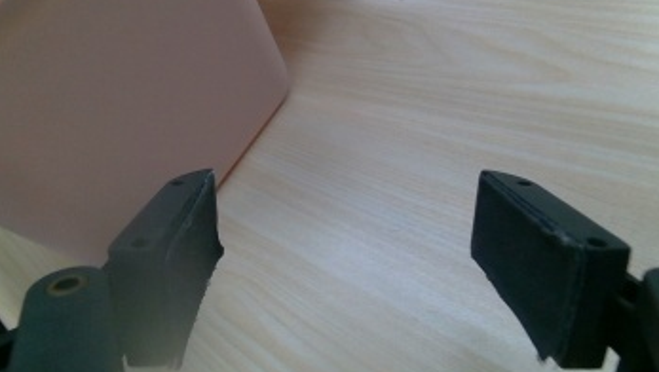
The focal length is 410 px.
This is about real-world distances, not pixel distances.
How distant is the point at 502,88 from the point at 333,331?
13.6 centimetres

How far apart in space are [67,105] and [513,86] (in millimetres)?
189

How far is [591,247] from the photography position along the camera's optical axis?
0.224 ft

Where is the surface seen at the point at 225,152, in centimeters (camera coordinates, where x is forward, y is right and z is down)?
(20.9, -5.4, -1.7)

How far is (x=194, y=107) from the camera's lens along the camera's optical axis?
182 millimetres

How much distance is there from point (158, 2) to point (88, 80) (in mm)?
39

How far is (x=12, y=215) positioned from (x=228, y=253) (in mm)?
88

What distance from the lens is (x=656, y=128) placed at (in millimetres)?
169

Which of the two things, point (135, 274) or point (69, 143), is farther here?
point (69, 143)

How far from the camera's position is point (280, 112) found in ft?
0.764

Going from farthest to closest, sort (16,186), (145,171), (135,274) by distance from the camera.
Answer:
(145,171), (16,186), (135,274)

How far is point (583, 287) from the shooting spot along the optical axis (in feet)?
0.229

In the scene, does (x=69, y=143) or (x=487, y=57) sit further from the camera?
(x=487, y=57)

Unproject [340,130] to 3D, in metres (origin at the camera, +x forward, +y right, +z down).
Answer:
(0.214, 0.006, -0.029)

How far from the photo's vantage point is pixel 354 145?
207 mm

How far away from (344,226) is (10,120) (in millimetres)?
131

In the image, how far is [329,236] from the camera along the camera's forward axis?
187mm

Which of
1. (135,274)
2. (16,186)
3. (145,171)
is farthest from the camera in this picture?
(145,171)

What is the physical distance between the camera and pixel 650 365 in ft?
0.215

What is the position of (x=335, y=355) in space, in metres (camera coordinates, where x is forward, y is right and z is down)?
(0.161, 0.002, 0.065)

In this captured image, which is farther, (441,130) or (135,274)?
(441,130)

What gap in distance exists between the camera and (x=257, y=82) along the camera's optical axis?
0.210 m

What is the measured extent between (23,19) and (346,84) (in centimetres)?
15.1
